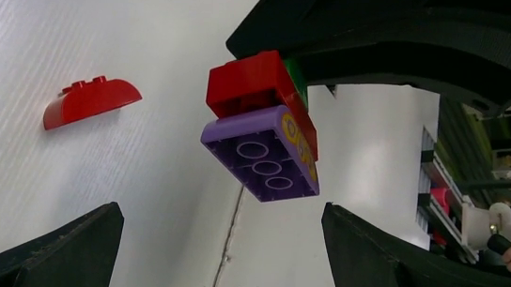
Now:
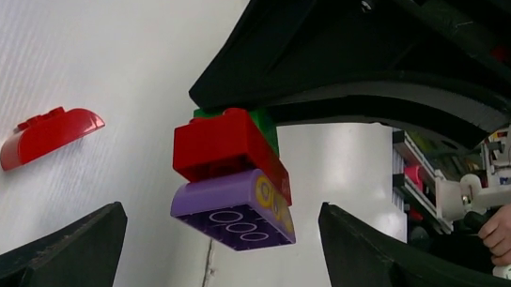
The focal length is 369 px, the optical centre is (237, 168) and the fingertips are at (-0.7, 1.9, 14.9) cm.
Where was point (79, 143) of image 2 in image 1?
[116, 113]
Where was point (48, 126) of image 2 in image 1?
[90, 91]
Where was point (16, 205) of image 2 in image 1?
[53, 164]
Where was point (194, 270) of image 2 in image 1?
[211, 254]
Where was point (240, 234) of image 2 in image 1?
[265, 178]
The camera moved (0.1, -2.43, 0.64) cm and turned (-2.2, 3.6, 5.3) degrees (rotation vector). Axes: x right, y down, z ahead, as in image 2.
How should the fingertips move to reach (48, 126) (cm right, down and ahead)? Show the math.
In image 1: (90, 91)
Lens distortion: small
Corrected for the turn = (90, 91) rotated by (2.2, -3.6, -5.3) degrees = (54, 89)
Shift in y = 89 − 126 = -37 px
Pixels from centre = 89 − 168 = -79 px
Depth = (focal length × move down − pixels from centre × move ahead) / shift = (369 × (-2.43) − (-79) × 0.64) / (-37) = (-896.67 − (-50.56)) / (-37) = -846.11 / (-37) = 22.9 cm
Right of the camera = (x − centre x) × depth / focal length = (48 − 237) × 22.9 / 369 = -11.7 cm
Down from the camera = (y − centre y) × depth / focal length = (126 − 168) × 22.9 / 369 = -2.6 cm
From the fingertips = (right, down, depth) − fingertips = (-11.7, -2.6, 22.9) − (-0.7, 1.9, 14.9) = (-11.0, -4.5, 8.0) cm
Between the fingers? no
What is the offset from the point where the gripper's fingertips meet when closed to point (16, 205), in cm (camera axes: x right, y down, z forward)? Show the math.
In image 1: (53, 164)
Lens distortion: small
Corrected for the turn = (53, 164) rotated by (2.2, -3.6, -5.3) degrees = (23, 168)
Shift in y = 168 − 205 = -37 px
Pixels from centre = 168 − 168 = 0 px
Depth = (focal length × move down − pixels from centre × move ahead) / shift = (369 × (-2.43) − 0 × 0.64) / (-37) = (-896.67 − 0) / (-37) = -896.67 / (-37) = 24.2 cm
Right of the camera = (x − centre x) × depth / focal length = (16 − 237) × 24.2 / 369 = -14.5 cm
Down from the camera = (y − centre y) × depth / focal length = (205 − 168) × 24.2 / 369 = 2.4 cm
From the fingertips = (right, down, depth) − fingertips = (-14.5, 2.4, 24.2) − (-0.7, 1.9, 14.9) = (-13.8, 0.5, 9.3) cm
Between the fingers? no
